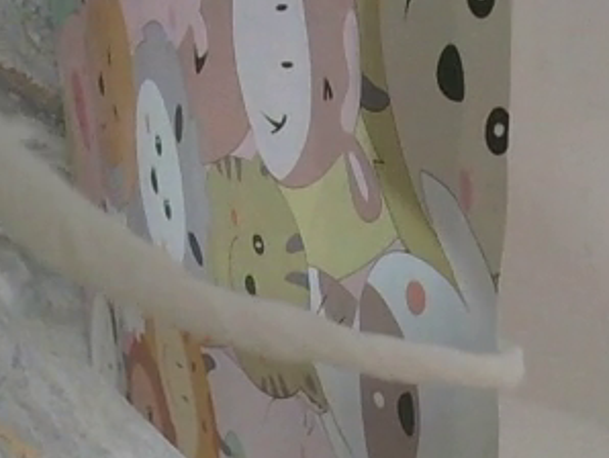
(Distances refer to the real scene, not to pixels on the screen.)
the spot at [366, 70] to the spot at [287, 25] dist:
25 mm
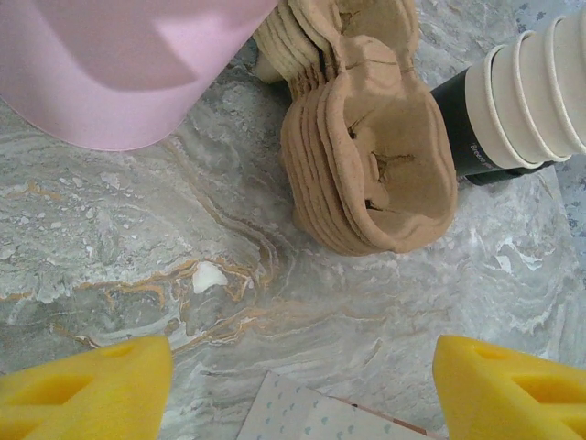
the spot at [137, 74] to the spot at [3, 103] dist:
94 mm
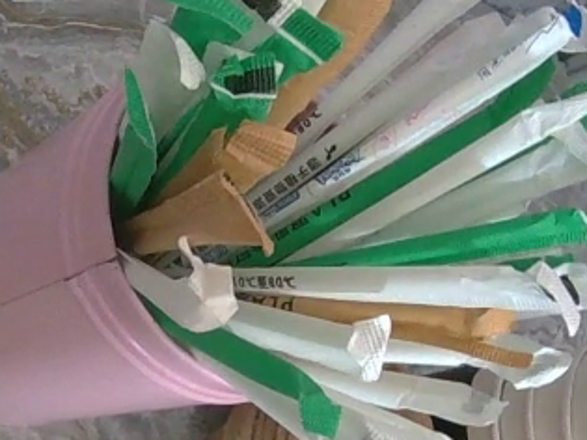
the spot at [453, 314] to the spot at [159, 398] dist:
88 mm
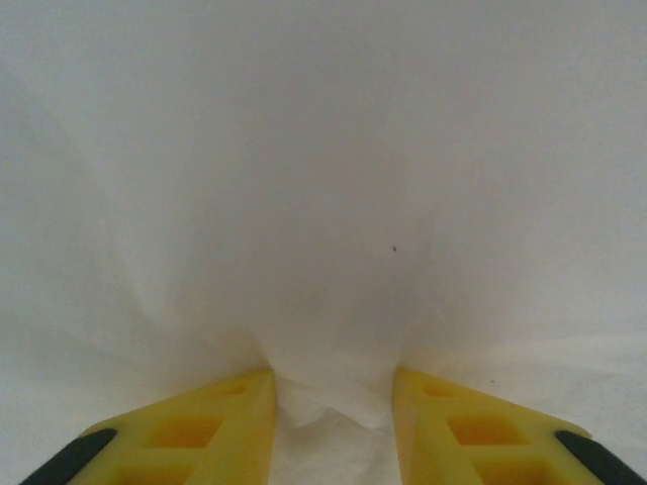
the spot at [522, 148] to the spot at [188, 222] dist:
73 mm
